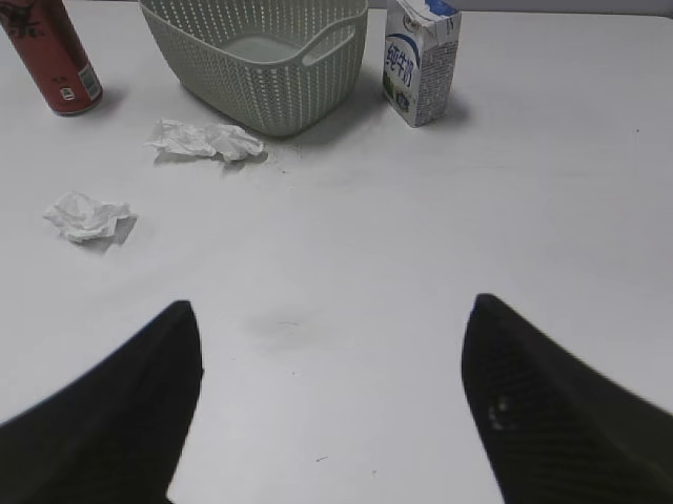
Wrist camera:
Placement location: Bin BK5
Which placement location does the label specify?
Bin BK5.

how about the spot at pixel (187, 259), is it farther than 80 cm from the camera
No.

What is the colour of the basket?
Greyish green.

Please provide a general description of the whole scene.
A pale tabletop is viewed from above, with two dark gripper fingers extending in from the lower part of the image. Towards the far side are a basket, a printed carton and part of a cylindrical object, while two crumpled pieces of tissue-like material lie on the left.

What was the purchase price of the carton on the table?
The photo cannot show that.

